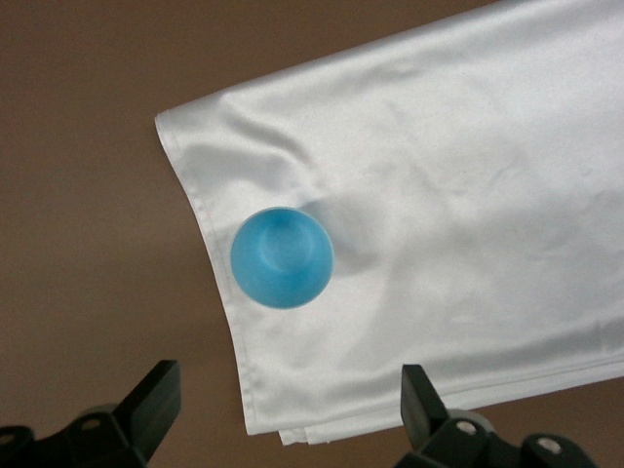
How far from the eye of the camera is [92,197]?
36.7cm

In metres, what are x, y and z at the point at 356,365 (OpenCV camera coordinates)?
(0.040, 0.123, 0.366)

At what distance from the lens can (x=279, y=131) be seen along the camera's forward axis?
0.340 metres

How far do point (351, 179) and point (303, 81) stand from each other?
0.097m

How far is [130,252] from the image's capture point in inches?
14.66

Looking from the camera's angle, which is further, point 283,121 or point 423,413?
point 283,121

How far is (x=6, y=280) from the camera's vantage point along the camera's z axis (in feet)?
1.263

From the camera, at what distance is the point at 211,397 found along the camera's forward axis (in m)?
0.389

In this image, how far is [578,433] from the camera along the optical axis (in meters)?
0.369

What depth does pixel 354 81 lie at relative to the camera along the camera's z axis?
332 mm

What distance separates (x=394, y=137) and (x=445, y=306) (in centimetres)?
16.4

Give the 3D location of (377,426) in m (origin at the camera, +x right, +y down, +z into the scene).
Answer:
(0.062, 0.188, 0.374)

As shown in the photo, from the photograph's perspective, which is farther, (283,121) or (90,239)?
(90,239)

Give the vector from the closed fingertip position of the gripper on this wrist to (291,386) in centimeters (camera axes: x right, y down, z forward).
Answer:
(-1.3, 8.4, 20.7)

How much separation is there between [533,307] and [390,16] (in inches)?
11.57

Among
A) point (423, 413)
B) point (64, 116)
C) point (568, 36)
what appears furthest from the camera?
point (64, 116)

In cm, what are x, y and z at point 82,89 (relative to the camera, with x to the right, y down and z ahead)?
(-21.9, -14.0, 35.3)

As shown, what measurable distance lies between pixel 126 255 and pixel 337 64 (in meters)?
0.272

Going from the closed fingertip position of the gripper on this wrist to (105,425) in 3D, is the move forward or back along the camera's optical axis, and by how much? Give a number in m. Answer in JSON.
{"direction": "back", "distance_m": 0.060}

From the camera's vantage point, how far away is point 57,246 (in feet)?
1.235

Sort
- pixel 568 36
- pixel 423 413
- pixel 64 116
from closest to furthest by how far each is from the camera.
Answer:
pixel 423 413 < pixel 568 36 < pixel 64 116

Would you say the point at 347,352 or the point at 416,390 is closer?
the point at 416,390

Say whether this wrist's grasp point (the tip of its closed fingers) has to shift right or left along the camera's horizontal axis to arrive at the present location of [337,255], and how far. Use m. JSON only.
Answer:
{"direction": "right", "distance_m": 0.032}

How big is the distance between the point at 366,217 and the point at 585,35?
9.44 inches

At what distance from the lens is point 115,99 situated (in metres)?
0.352

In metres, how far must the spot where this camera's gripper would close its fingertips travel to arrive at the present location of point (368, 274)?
0.204
